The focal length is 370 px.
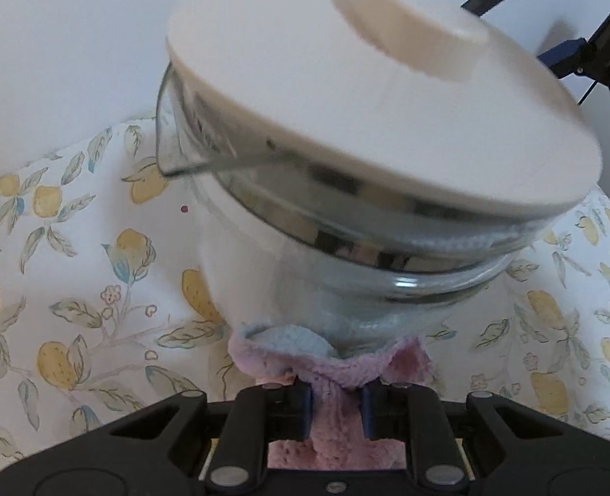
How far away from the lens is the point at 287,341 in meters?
0.11

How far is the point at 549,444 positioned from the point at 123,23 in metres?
0.34

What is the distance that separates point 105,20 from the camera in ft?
0.71

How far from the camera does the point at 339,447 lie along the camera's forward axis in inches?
4.43

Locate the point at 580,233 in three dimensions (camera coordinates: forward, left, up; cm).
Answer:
(32.4, -30.3, 2.3)

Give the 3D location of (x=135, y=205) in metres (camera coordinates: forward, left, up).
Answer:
(0.250, 0.125, 0.033)

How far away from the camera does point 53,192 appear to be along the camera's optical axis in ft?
0.82

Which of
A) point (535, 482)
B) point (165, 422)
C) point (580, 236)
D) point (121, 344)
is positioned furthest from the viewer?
point (580, 236)

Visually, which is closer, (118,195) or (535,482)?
(535,482)

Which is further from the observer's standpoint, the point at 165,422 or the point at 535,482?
the point at 165,422

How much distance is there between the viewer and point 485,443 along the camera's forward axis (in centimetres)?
6.8

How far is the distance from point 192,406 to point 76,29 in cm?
28.6

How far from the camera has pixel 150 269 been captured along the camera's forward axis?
0.23m

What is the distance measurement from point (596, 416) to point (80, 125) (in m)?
0.52

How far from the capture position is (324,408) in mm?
111

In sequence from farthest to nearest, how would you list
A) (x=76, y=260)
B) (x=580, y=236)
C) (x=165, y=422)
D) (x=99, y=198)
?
(x=580, y=236) → (x=99, y=198) → (x=76, y=260) → (x=165, y=422)

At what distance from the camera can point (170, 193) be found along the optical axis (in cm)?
26.0

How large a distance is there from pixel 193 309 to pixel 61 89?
223 mm

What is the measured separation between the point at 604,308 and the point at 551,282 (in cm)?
8.0

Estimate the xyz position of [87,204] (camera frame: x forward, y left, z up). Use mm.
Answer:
(246, 167, 36)

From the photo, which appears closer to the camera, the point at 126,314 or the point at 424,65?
the point at 424,65

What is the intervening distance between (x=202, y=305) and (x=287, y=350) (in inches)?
4.71

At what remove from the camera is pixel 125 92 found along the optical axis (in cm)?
28.1
